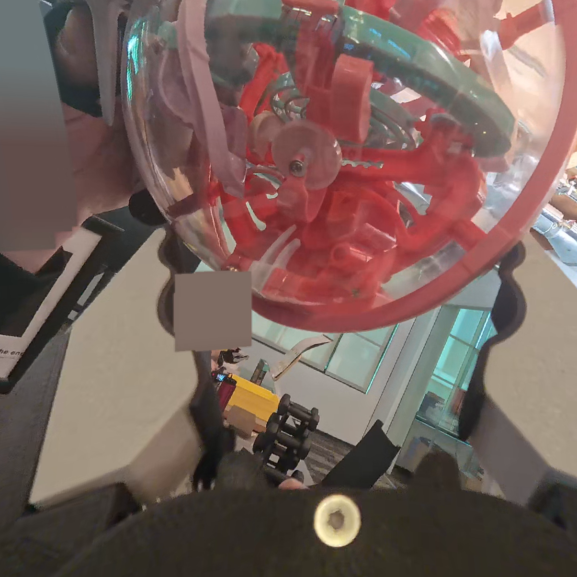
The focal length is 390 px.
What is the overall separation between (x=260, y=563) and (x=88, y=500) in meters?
0.028

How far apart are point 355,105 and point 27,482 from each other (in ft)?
0.312

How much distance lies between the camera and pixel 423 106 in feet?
0.295

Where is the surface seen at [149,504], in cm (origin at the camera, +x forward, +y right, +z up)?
(7.0, -2.1, -3.4)

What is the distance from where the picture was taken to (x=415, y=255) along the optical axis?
0.103m

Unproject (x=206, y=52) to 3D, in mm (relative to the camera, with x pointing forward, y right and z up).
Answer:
(97, -20, 61)

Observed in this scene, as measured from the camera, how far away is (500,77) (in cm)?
8.8

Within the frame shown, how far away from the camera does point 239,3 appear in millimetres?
92

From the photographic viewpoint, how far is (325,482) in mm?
1702

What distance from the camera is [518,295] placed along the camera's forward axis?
88 mm

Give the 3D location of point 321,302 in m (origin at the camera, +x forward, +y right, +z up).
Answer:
(0.115, 0.011, -0.003)

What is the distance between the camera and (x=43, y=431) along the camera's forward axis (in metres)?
0.072

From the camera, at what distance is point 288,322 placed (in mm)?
121

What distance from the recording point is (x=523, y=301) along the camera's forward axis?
0.280ft
